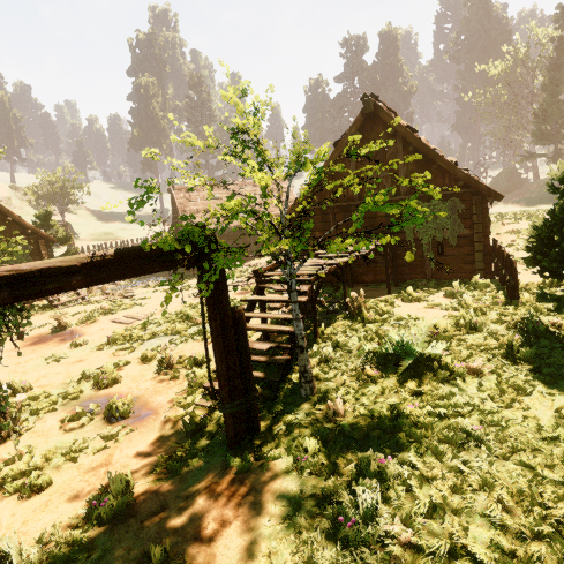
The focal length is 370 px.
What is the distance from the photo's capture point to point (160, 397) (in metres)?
8.67

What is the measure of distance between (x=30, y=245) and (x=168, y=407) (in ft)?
62.2

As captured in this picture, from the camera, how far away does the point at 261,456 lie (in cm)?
572

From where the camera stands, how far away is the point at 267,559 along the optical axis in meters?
4.07

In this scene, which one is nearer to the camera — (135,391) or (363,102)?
(135,391)

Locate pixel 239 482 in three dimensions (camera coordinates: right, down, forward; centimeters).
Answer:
(-58, 276, 537)

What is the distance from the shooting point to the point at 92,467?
6587 mm

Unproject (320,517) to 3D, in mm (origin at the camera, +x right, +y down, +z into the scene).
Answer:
(457, 2727, 4513)

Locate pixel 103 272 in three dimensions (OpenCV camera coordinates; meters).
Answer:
(-2.25, -0.14, 4.75)

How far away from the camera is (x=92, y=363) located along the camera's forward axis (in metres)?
11.0

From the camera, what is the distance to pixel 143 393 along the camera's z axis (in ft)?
29.4

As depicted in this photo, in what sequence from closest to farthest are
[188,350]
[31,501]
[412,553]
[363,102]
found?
1. [412,553]
2. [31,501]
3. [188,350]
4. [363,102]

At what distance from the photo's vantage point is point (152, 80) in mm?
77440

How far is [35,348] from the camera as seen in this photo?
13231mm

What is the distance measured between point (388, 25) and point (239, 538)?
303 feet

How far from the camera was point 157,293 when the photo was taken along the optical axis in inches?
810

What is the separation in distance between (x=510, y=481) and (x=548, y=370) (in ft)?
9.26

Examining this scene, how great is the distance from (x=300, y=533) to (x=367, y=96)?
589 inches

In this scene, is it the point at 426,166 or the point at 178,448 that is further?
the point at 426,166

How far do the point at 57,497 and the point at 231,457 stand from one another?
2720 millimetres

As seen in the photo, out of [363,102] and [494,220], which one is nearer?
[363,102]

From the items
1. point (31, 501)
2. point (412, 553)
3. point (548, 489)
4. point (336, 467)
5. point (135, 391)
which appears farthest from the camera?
point (135, 391)

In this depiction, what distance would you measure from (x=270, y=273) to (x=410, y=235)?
27.8 ft
